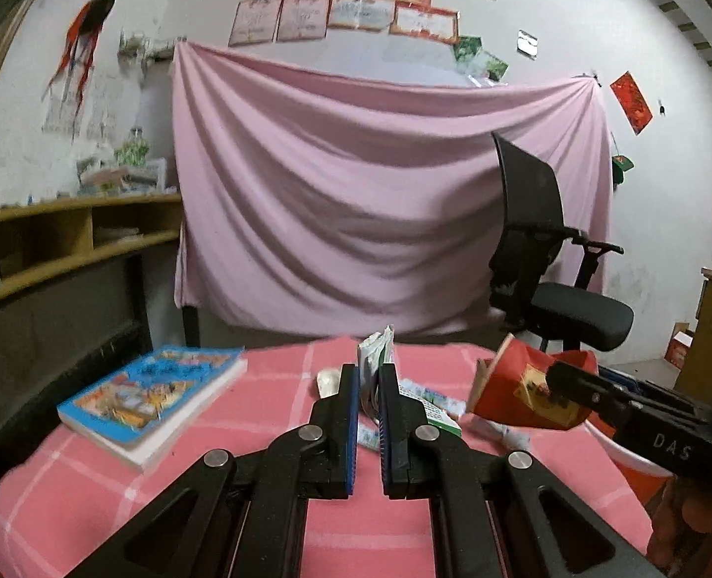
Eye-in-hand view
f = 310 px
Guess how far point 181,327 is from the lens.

46.1 inches.

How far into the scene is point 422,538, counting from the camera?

5.3 inches.

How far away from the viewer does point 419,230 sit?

41.0 inches.

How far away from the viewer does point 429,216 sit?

40.5 inches.

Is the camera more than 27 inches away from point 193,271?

Yes.

